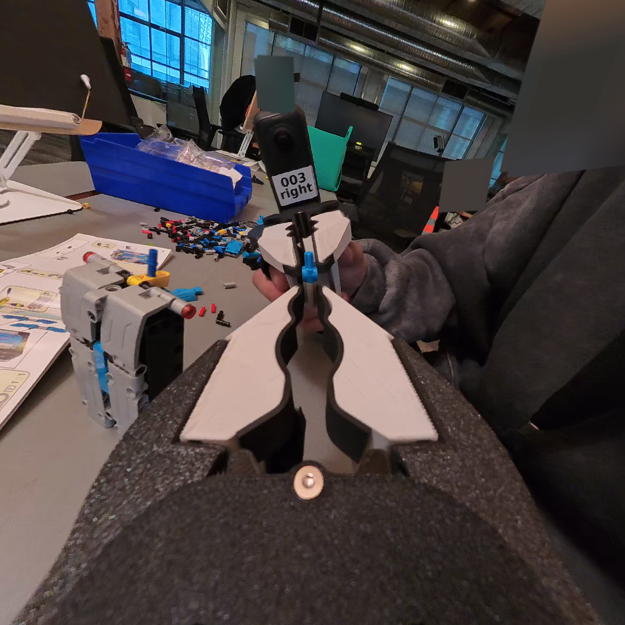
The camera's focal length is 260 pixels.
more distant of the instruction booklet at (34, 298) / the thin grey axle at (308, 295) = The instruction booklet.
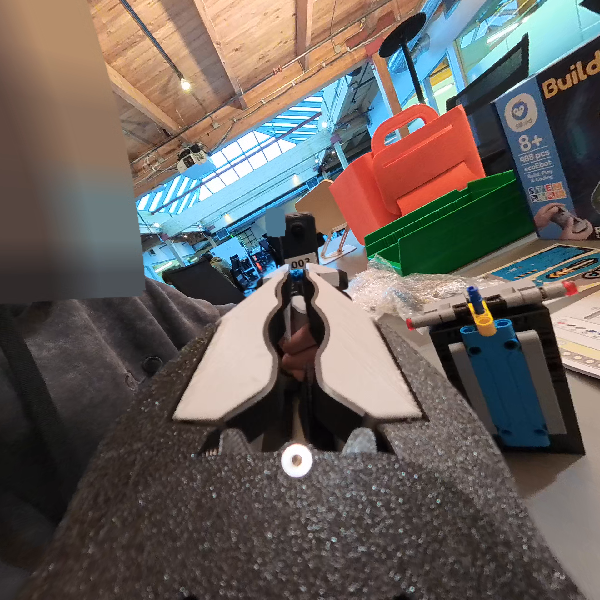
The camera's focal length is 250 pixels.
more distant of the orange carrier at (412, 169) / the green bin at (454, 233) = The orange carrier.
